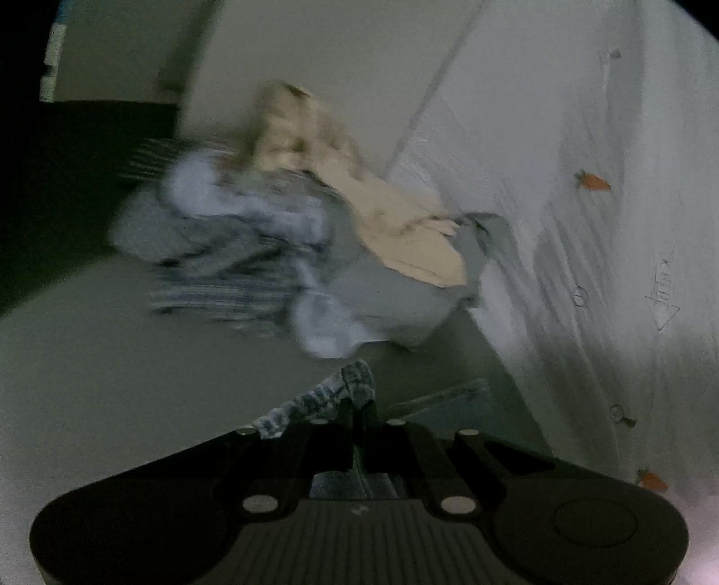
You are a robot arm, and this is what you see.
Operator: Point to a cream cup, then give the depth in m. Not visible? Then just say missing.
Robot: missing
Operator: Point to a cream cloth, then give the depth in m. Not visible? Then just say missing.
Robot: column 396, row 225, 0.442m
